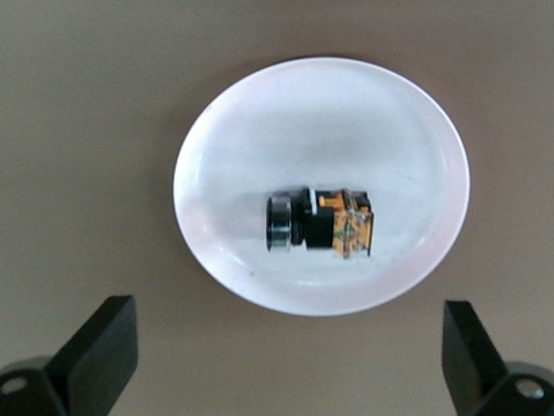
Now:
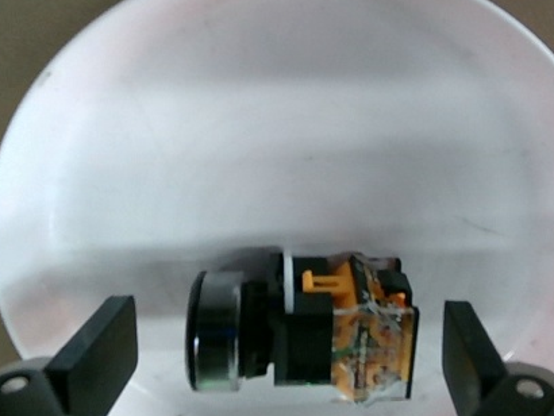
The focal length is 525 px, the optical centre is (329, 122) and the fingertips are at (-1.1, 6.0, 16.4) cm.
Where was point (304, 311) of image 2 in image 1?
[320, 215]
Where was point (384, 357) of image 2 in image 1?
[357, 236]
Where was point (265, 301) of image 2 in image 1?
[302, 209]
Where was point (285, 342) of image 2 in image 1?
[312, 227]
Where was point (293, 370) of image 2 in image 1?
[314, 242]
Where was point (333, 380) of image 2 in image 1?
[333, 246]
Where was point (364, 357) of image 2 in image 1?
[348, 236]
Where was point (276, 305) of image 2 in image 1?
[307, 211]
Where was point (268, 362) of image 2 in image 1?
[302, 238]
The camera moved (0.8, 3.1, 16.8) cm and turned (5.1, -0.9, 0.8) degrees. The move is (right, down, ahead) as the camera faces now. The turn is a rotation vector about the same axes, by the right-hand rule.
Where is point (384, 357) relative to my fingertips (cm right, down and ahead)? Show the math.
Match in image 1: (357, 236)
Lens distortion: small
Corrected for the turn = (357, 236) rotated by (-5.1, 0.9, -0.8) degrees = (368, 286)
Shift in y = 286 - 357 = -71 px
Pixels from centre = 286 - 122 = 164 px
Depth = (focal length * move down - pixels from centre * move ahead) / shift = (525 * 3.1 - 164 * 16.8) / (-71) = (1627.5 - 2755.2) / (-71) = -1127.7 / (-71) = 15.9 cm
Right of the camera = (x - centre x) * depth / focal length = (384 - 329) * 15.9 / 525 = 1.7 cm
Down from the camera = (y - centre y) * depth / focal length = (357 - 122) * 15.9 / 525 = 7.1 cm
From the fingertips = (right, down, depth) - fingertips = (1.7, 7.1, 15.9) - (-1.1, 6.0, 16.4) = (2.8, 1.1, -0.5) cm
Between the fingers? maybe
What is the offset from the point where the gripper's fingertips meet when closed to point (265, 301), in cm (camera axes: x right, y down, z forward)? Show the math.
Match in image 1: (302, 209)
Lens distortion: small
Corrected for the turn = (302, 209) rotated by (-5.1, 0.9, -0.8) degrees = (311, 258)
Shift in x = 311 - 265 = 46 px
Pixels from centre = 311 - 329 = -18 px
Depth = (focal length * move right - pixels from centre * move ahead) / shift = (525 * 0.8 - (-18) * 16.8) / 46 = (420 - (-302.4)) / 46 = 722.4 / 46 = 15.7 cm
Right of the camera = (x - centre x) * depth / focal length = (265 - 329) * 15.7 / 525 = -1.9 cm
Down from the camera = (y - centre y) * depth / focal length = (301 - 122) * 15.7 / 525 = 5.4 cm
From the fingertips = (right, down, depth) - fingertips = (-1.9, 5.4, 15.7) - (-1.1, 6.0, 16.4) = (-0.8, -0.6, -0.7) cm
Between the fingers? yes
